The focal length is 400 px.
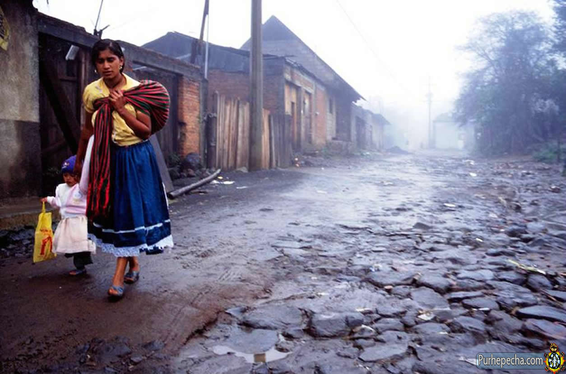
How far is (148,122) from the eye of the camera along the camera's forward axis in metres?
2.35

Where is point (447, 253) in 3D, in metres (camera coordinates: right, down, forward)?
(1.35, 0.55, 3.27)

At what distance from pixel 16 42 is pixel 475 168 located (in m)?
15.1

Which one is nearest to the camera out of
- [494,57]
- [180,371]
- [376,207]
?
[180,371]

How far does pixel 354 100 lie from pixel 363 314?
2498 cm

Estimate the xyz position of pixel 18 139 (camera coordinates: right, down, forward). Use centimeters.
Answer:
(-284, -51, 429)

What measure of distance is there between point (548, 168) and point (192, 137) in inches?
474

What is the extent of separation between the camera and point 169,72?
8.60 m

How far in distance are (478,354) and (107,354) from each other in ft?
5.25

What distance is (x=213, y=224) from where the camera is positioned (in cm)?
442

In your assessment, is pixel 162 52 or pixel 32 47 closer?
pixel 32 47

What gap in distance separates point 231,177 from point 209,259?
18.4ft

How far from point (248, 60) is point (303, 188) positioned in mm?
9490

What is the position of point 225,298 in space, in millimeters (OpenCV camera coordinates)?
(-340, 660, 2363)

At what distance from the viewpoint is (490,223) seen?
14.8ft

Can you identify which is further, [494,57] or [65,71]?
[494,57]

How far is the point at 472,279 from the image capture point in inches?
103

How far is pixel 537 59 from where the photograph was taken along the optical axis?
2178cm

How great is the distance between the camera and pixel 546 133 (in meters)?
21.2

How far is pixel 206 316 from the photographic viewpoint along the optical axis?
2.13 metres

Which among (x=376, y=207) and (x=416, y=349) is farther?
(x=376, y=207)

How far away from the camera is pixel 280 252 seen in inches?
131

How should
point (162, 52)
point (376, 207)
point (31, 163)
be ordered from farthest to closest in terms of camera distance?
point (162, 52)
point (376, 207)
point (31, 163)
